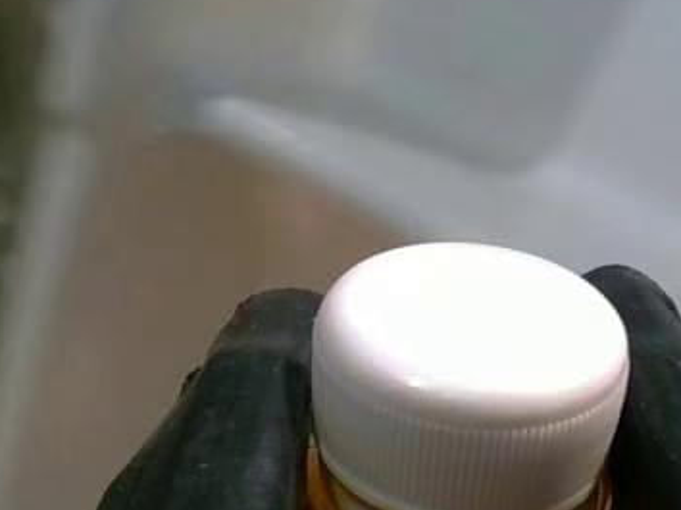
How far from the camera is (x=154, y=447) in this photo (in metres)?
0.065

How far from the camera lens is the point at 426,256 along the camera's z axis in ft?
0.246

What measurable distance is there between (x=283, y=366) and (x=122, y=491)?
0.017m

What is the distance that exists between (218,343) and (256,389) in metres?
0.011

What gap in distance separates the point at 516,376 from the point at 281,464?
0.020 meters

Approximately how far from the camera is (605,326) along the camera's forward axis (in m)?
0.066

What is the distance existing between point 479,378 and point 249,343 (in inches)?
0.92

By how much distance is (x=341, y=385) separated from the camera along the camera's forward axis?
0.065 meters

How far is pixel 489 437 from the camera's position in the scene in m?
0.060

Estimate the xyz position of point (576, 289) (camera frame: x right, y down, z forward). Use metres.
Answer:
(0.022, 0.003, 0.071)

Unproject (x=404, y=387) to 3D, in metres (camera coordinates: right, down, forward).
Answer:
(0.005, 0.010, 0.061)

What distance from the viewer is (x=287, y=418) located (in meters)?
0.066

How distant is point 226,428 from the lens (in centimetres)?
6.4

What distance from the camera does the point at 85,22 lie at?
0.879 feet
